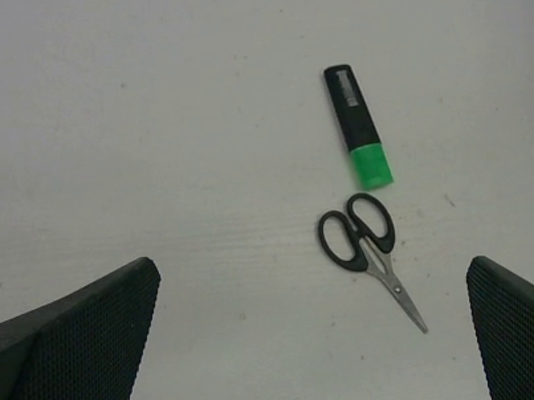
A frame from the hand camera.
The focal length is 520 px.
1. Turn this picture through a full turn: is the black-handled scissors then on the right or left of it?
Right
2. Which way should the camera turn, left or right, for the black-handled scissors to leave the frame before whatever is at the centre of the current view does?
Left
